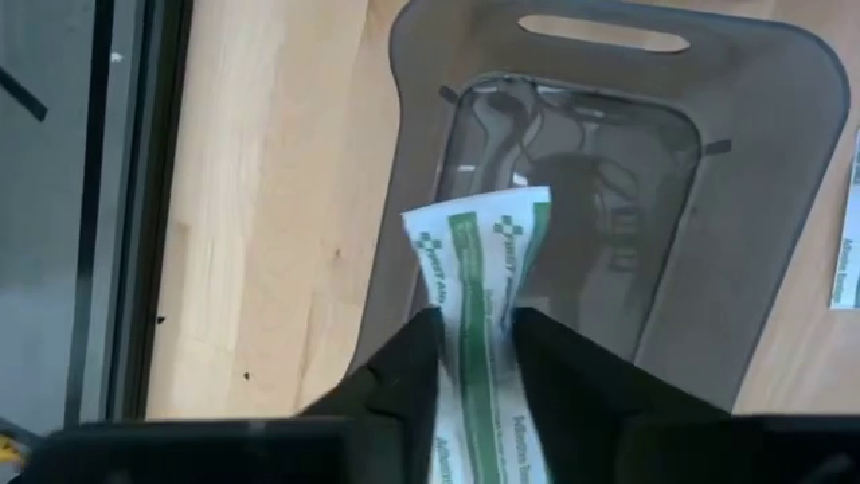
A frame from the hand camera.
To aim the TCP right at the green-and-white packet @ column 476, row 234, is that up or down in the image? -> Up.
